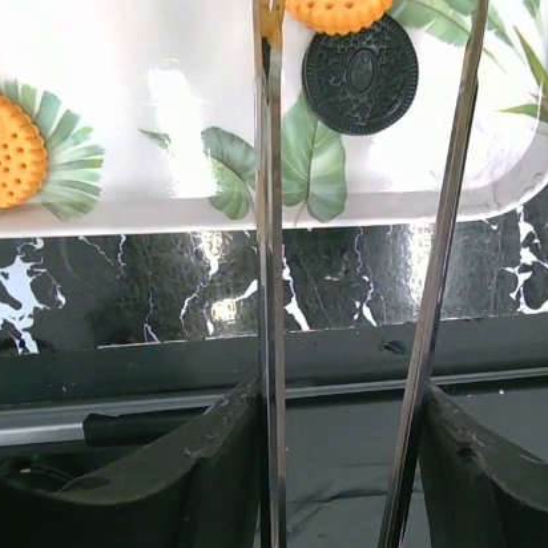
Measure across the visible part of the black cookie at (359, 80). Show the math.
Physical size ≈ 4.5 cm
Opposite edges: (306, 95), (416, 65)
Apparent size = √((416 - 306)² + (95 - 65)²) = 114 px
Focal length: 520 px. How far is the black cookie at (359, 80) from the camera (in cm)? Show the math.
Depth = focal length × physical size / apparent size = 520 × 4.5 / 114 = 20.5 cm
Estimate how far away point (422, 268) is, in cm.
25.3
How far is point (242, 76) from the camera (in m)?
0.21
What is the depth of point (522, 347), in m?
0.28
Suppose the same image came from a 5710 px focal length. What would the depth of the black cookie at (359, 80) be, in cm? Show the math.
Depth = focal length × physical size / apparent size = 5710 × 4.5 / 114 = 225.4 cm
